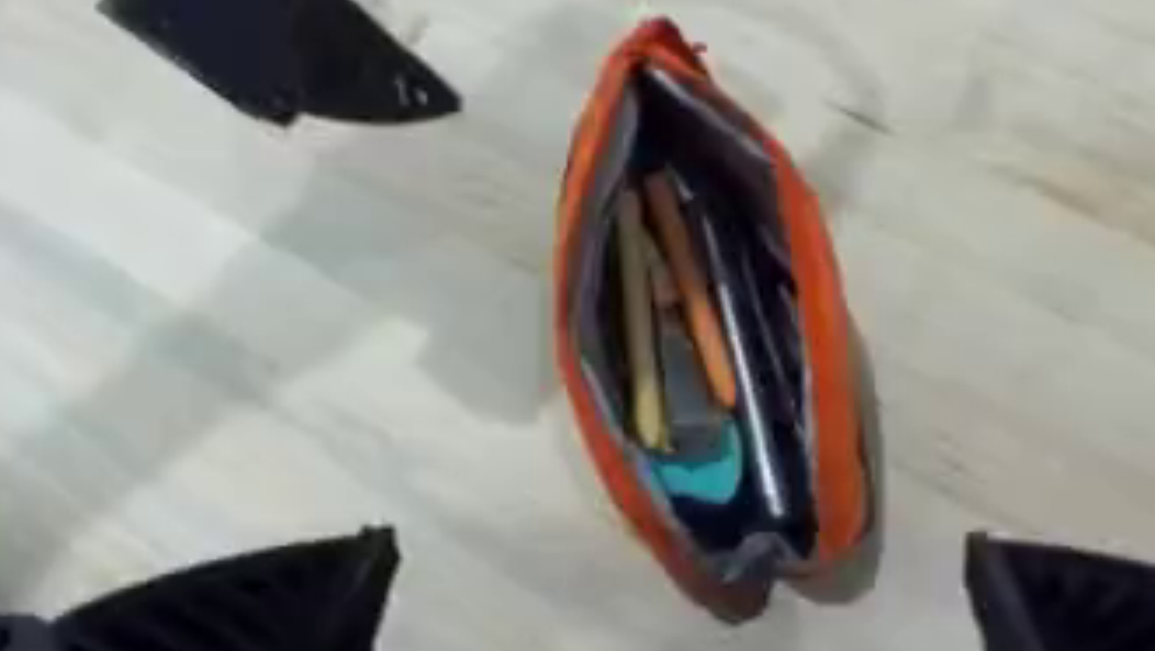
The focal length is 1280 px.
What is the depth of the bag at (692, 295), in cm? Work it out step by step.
Actual size: about 21.6 cm
Opposite edges: (632, 32), (763, 599)
Apparent size = sqrt((763 - 632)^2 + (599 - 32)^2) = 582 px
Depth = focal length * actual size / apparent size = 1280 * 21.6 / 582 = 47.5 cm
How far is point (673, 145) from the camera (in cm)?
49.3
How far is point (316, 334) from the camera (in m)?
0.559
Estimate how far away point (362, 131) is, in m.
0.597
